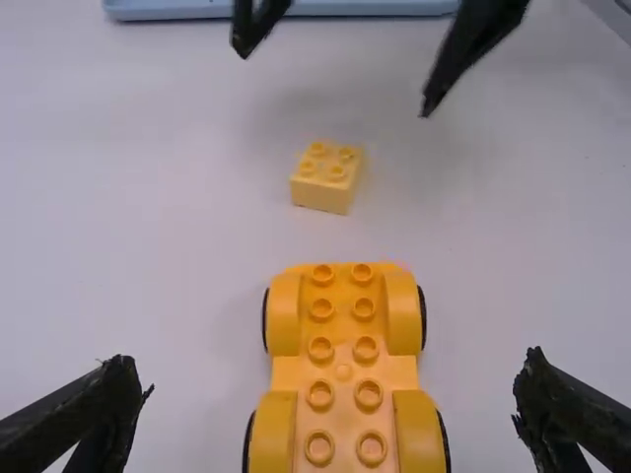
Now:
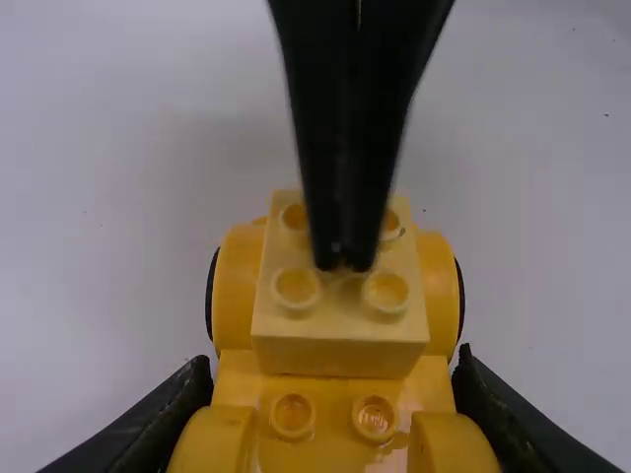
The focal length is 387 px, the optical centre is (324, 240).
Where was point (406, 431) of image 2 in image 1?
moved
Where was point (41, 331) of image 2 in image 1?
[182, 341]
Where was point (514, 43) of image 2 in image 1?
[521, 100]
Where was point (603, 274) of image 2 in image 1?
[579, 299]
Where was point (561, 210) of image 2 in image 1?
[550, 249]
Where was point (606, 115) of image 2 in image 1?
[596, 165]
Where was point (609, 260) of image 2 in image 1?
[585, 288]
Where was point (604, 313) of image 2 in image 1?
[577, 329]
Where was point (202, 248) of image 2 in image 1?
hidden
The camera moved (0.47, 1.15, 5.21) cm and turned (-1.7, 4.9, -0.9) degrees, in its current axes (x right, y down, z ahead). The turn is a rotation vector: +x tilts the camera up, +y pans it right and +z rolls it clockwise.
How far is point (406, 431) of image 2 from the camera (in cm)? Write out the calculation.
Same point in image 1: it moved, so can't triangulate
Estimated depth ≈ 7.3 cm
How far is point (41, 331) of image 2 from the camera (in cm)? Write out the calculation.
Same point in image 1: (182, 341)
Lens distortion: small
With the camera's turn undone = (182, 341) rotated by (1.7, -4.9, 0.9) degrees = (143, 330)
Parallax in x = 143 - 41 = 102 px
Pixels from centre = 143 - 324 = -181 px
Depth = (focal length · move right - pixels from centre · move ahead) / parallax = (387 · 0.47 - (-181) · 5.21) / 102 = (181.89 - (-943.01)) / 102 = 1124.9 / 102 = 11.0 cm
